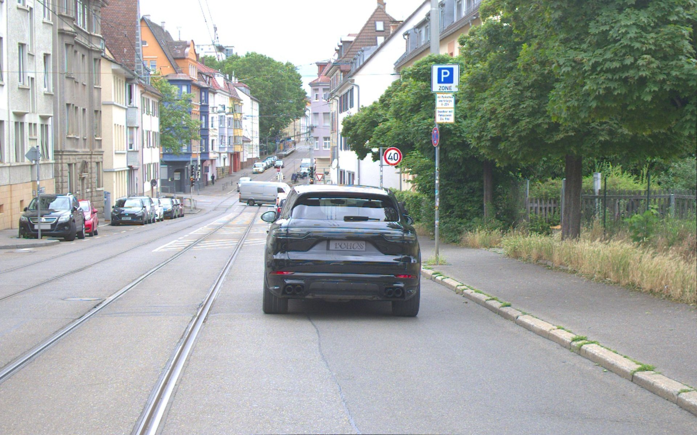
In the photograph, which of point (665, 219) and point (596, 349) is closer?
point (596, 349)

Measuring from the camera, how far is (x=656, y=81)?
15324 mm

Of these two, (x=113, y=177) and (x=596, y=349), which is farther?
(x=113, y=177)

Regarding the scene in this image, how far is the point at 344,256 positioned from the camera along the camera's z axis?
1458 centimetres

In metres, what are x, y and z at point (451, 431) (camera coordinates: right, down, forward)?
(0.69, 1.42, 8.16)

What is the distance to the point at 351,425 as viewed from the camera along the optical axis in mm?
8290

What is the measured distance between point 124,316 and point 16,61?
3735cm

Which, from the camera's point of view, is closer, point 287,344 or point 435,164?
point 287,344

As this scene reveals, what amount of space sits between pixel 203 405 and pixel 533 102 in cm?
1405

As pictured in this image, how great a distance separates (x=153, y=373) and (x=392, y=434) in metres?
3.14

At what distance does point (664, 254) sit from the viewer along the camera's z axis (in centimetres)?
1986

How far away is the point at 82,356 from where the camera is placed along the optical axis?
11.8 meters

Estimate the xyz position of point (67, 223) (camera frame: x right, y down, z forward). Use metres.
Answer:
(-9.53, 0.34, 42.50)

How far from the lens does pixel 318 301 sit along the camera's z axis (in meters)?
15.3

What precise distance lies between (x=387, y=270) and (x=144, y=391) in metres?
5.57

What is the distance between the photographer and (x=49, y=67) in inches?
2264

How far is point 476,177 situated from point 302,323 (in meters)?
21.0

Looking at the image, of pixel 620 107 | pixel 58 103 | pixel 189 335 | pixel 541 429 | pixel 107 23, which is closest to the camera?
pixel 541 429

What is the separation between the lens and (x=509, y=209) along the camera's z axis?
117 feet

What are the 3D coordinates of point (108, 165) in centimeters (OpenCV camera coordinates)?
(-1501, -297, 7848)

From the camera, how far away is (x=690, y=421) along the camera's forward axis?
8.97m

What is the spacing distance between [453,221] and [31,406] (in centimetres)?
2793

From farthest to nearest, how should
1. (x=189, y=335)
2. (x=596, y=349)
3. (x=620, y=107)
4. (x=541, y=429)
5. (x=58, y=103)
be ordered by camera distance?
(x=58, y=103) → (x=620, y=107) → (x=189, y=335) → (x=596, y=349) → (x=541, y=429)
